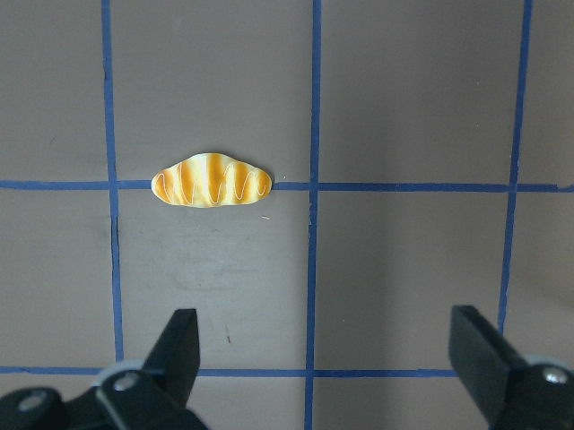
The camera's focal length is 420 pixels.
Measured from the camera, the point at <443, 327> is 20.7 inches away.
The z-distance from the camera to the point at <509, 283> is 20.4 inches.
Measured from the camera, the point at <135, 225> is 20.0 inches away.
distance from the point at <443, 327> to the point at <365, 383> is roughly 4.8 inches
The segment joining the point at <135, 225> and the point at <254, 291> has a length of 6.5 inches.
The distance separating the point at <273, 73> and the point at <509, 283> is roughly 15.1 inches.
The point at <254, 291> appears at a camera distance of 20.4 inches.
